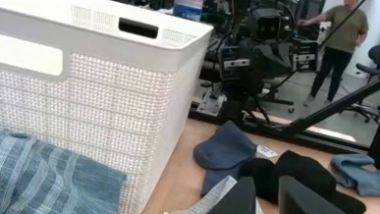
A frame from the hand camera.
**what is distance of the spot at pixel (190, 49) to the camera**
0.369 m

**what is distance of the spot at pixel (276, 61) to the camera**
0.524 m

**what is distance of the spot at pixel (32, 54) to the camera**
0.333 m

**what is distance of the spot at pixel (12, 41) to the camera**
0.332 m

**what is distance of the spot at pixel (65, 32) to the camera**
0.313 m

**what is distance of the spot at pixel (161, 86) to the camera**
0.324 m

